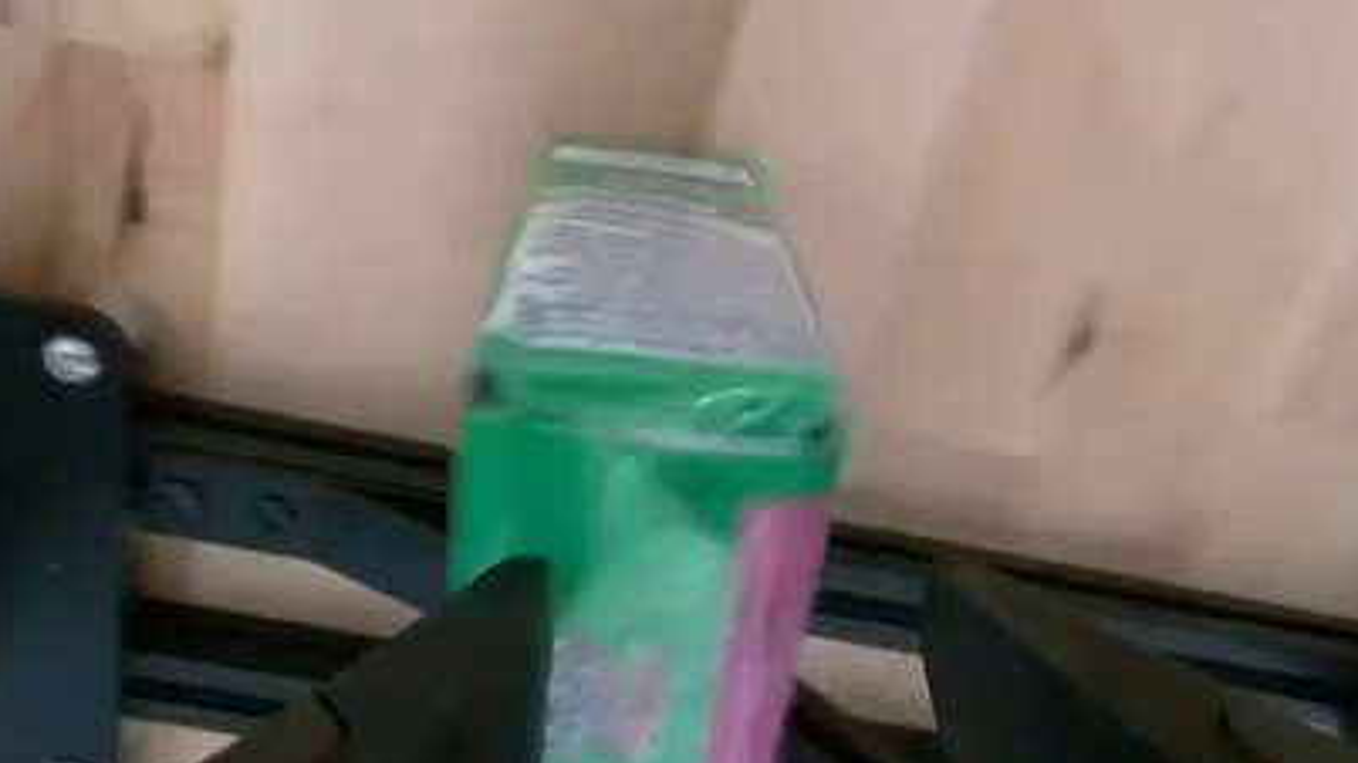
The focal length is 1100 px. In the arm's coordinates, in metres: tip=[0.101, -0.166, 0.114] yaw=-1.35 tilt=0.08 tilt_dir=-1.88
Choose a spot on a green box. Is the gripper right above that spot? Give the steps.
Green box: pixel (636, 467)
Going straight down, the gripper lands at: (736, 586)
Offset right in the picture ≈ -0.010 m
Offset up in the picture ≈ 0.014 m
Picture right, in the arm's axes = (cos(yaw), sin(yaw)) = (cos(-1.35), sin(-1.35)) = (0.219, -0.976)
Picture up, in the arm's axes = (-sin(yaw), cos(yaw)) = (0.976, 0.219)
Move = offset right · picture right + offset up · picture up = -0.010 · (0.219, -0.976) + 0.014 · (0.976, 0.219) = (0.011, 0.013) m
Target = tip + move = (0.101, -0.166) + (0.011, 0.013) = (0.112, -0.153) m
Distance to move = √(0.011² + 0.013²) = 0.017 m
Lined up (within 0.02 m)? 0.017 < 0.02, so yes
